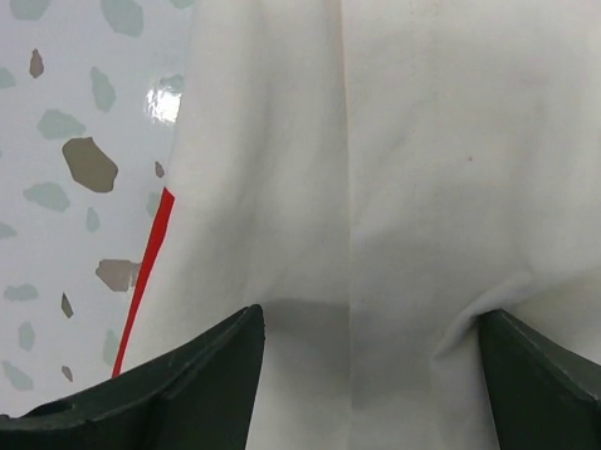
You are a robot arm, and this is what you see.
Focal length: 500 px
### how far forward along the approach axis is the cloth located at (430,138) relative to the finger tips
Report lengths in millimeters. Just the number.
31

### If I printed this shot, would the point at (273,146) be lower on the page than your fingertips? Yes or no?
No

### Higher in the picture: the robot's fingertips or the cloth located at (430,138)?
The cloth located at (430,138)

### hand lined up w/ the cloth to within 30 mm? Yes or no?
No

